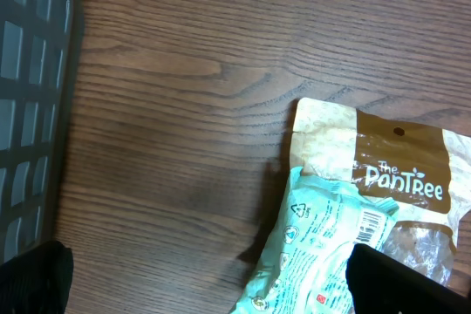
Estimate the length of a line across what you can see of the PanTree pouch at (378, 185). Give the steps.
Actual span ≈ 12.9 cm
Edges: (291, 158), (464, 213)
Apparent span = √((464 - 291)² + (213 - 158)²) = 182 px
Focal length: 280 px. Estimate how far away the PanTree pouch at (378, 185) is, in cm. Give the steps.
Distance = focal length · actual span / apparent span = 280 · 12.9 / 182 = 19.8 cm
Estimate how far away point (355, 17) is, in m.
0.21
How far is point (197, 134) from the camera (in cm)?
23.3
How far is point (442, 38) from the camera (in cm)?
21.1
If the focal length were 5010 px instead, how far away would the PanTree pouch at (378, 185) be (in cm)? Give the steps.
Distance = focal length · actual span / apparent span = 5010 · 12.9 / 182 = 355.1 cm
